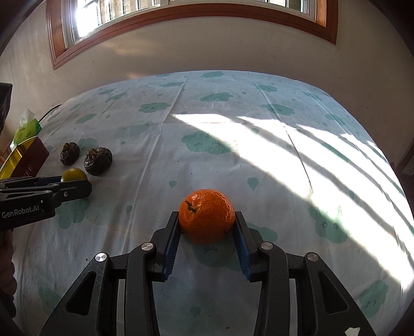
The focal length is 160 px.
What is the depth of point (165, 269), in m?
0.07
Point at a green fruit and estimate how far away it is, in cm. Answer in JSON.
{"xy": [74, 175], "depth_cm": 12.8}
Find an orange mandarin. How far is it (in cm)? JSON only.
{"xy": [207, 215], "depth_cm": 9.6}
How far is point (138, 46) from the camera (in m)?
0.48
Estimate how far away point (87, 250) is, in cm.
10.7
